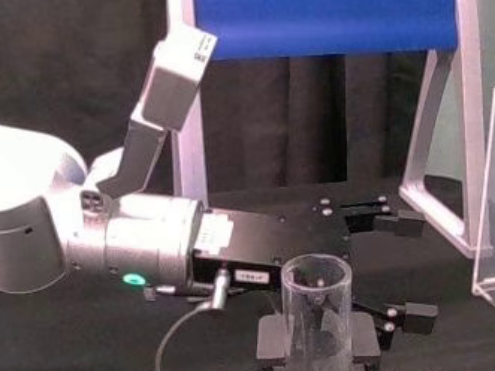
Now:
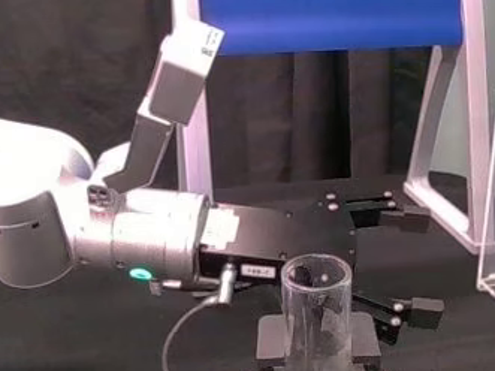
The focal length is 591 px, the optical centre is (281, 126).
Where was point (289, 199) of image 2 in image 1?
[284, 203]
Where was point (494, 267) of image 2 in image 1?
[489, 271]
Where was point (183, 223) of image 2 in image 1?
[177, 228]
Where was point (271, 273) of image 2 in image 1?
[265, 278]
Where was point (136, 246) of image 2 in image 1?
[130, 251]
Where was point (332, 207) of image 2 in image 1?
[326, 212]
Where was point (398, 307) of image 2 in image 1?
[392, 312]
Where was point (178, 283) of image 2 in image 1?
[172, 288]
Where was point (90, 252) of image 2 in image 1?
[83, 257]
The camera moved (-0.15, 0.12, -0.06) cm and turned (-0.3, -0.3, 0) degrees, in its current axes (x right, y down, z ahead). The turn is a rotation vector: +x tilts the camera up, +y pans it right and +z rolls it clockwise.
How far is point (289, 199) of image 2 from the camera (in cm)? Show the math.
Same point in image 1: (284, 203)
Lens distortion: small
Without the rotation = (284, 203) rotated by (0.3, 0.3, 0) degrees = (287, 200)
Shift in x = 287 - 289 = -2 px, too small to triangulate
Depth by eye ≈ 72.3 cm
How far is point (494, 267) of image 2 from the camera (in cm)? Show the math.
Same point in image 1: (489, 271)
Lens distortion: small
Without the rotation = (489, 271) rotated by (0.3, 0.3, 0) degrees = (492, 268)
Shift in x = 492 - 494 = -2 px, too small to triangulate
Depth by eye ≈ 53.1 cm
